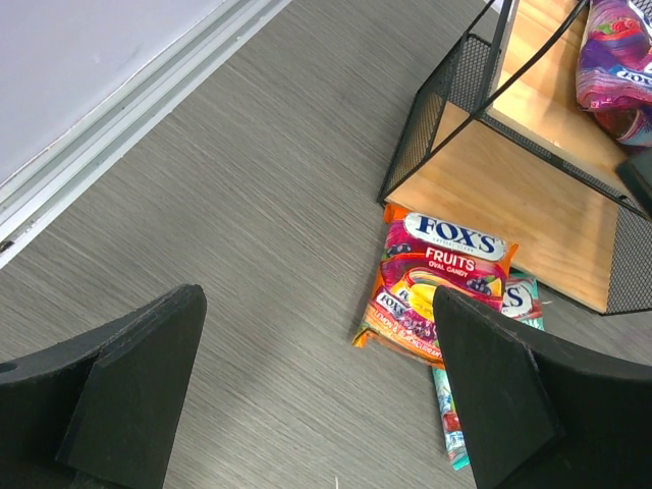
### Where along the depth axis is pixel [177, 327], counting from the camera, in mm? Roughly is fine. Digits only.
122

### Is pixel [114, 332] further away from the camera than pixel [312, 62]?
no

### Find the depth of pixel [331, 467]. In mm, please. Roughly is fine. Digits only.
328

